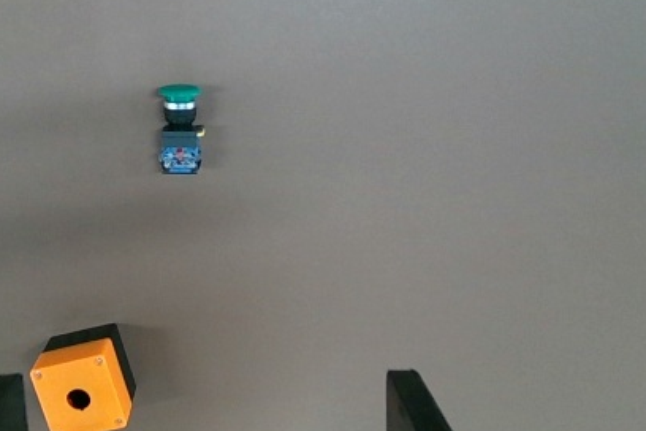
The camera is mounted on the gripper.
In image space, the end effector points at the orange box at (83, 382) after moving down.
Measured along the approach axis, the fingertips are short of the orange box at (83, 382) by 15.0 inches.
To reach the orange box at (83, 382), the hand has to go left.
